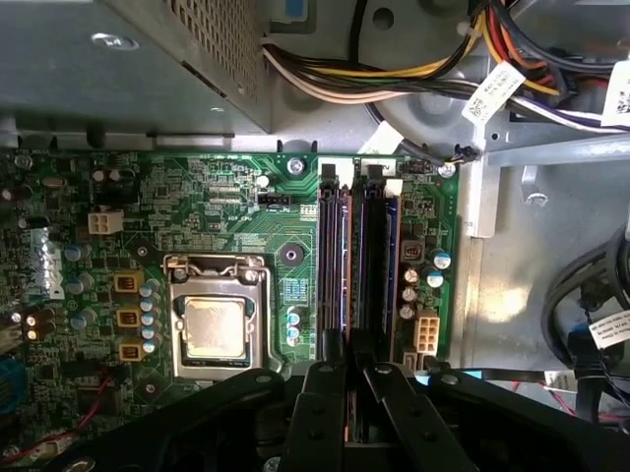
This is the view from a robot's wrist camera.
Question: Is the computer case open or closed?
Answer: Open

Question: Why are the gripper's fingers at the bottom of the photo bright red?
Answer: They aren't red; the gripper's fingers are black.

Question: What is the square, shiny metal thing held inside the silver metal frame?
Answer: A processor

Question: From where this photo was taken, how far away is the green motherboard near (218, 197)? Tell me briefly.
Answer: The green motherboard near (218, 197) sits about 18.9 cm away.

